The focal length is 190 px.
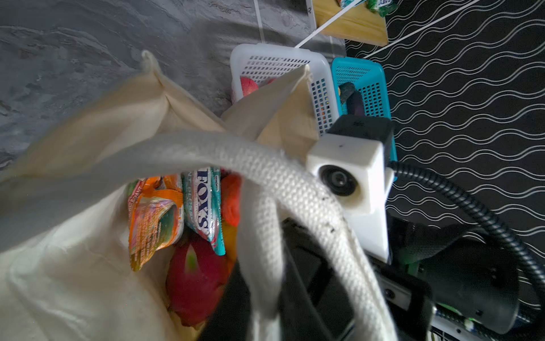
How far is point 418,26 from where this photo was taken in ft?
1.90

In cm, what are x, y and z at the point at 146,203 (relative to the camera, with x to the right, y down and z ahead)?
(-13.3, 4.4, 21.0)

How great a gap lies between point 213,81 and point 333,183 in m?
0.40

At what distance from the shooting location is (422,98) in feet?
1.92

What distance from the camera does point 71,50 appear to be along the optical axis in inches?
12.21

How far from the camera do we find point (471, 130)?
0.51 metres

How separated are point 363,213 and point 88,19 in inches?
19.65

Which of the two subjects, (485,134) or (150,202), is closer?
(150,202)

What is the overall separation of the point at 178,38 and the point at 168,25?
0.03m

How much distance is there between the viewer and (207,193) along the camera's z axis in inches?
9.11

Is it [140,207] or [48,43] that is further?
[48,43]

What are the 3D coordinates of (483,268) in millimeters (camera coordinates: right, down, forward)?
(159, 74, 139)

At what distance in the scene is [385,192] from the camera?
0.11 metres

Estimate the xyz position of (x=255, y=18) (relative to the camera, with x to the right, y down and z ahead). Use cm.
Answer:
(-3.0, -36.2, 51.8)

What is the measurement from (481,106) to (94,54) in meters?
0.87

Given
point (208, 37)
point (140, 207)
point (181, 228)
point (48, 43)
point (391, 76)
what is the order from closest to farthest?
1. point (140, 207)
2. point (181, 228)
3. point (48, 43)
4. point (208, 37)
5. point (391, 76)

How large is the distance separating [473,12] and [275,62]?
53.7cm

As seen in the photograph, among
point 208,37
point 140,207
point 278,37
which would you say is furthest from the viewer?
point 278,37

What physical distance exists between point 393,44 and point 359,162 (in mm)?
760

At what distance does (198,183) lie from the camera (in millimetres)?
230

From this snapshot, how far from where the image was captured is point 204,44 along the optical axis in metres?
0.43

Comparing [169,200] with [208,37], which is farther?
[208,37]

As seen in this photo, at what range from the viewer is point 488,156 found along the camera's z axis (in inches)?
19.38
